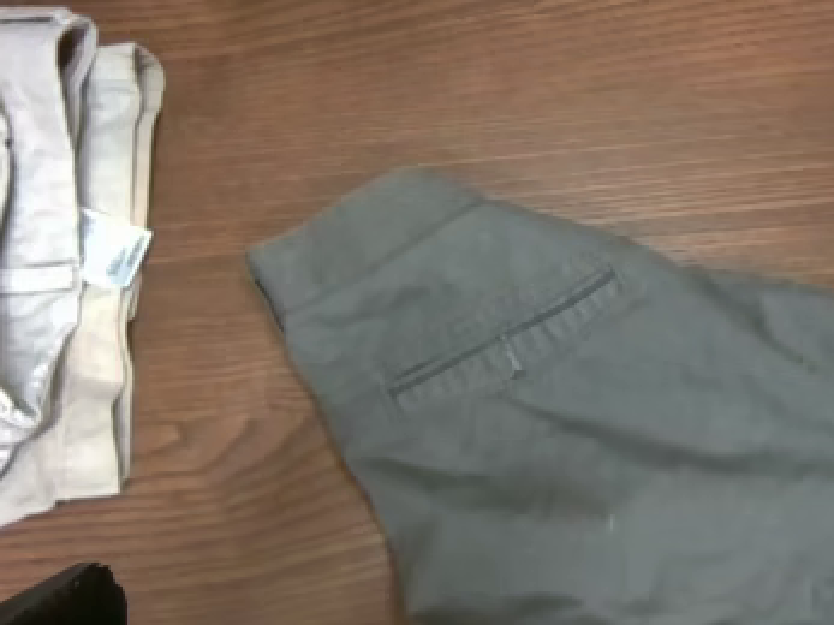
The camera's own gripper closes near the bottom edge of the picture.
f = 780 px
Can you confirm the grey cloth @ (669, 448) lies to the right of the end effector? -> yes
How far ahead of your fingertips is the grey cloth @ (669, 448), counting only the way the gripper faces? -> approximately 11.1 inches
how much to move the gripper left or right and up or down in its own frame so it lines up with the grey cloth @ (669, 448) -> 3.7 inches right, then 6.7 inches down
